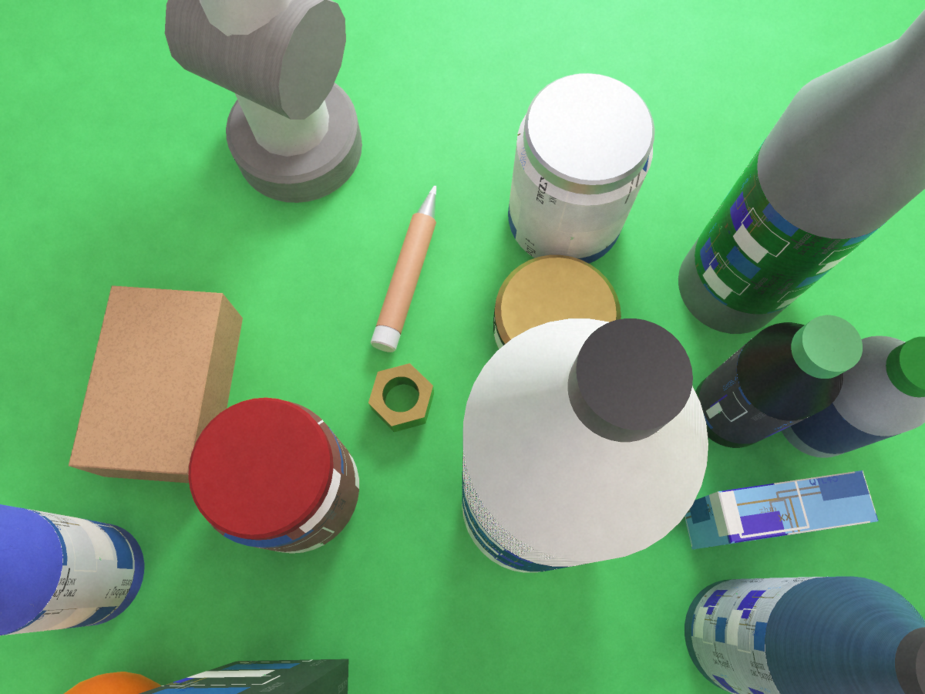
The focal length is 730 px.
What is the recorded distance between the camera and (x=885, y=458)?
1.620ft

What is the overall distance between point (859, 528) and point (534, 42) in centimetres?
43.6

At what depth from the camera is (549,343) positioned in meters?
0.24

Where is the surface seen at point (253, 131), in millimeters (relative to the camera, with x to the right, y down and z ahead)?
(-146, -151, 512)

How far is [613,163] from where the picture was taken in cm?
43.0

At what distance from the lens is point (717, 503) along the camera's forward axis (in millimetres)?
419

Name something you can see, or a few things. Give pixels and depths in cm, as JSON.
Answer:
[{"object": "bottle", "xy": [869, 400], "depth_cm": 40.7}]

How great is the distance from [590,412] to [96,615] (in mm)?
376

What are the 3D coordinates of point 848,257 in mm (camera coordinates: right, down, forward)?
(284, -66, 540)

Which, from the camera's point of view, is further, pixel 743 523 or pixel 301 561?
pixel 301 561

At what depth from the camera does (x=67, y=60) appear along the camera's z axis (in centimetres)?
59.3

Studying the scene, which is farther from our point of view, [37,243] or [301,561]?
[37,243]

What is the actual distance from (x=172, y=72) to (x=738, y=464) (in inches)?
20.65

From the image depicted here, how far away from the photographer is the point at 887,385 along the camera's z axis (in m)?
0.40

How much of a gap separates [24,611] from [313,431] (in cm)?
15.9

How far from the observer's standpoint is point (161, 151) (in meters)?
0.57

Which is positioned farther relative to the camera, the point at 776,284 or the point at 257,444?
the point at 776,284

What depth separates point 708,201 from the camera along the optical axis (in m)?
0.55
